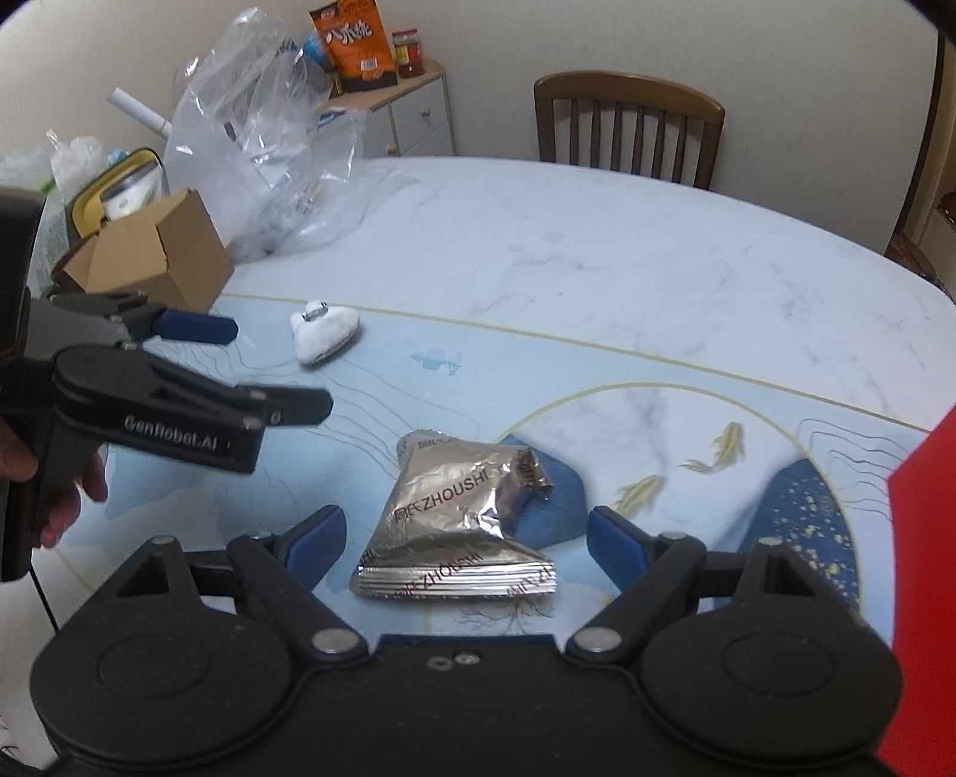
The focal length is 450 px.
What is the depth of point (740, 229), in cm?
37.2
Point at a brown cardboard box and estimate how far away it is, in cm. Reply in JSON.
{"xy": [156, 257], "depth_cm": 30.3}
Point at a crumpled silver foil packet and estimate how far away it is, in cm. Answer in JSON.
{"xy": [460, 526], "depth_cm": 18.2}
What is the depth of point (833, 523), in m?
0.190
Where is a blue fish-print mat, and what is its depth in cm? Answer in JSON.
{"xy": [658, 419], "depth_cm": 25.0}
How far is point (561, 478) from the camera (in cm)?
23.4
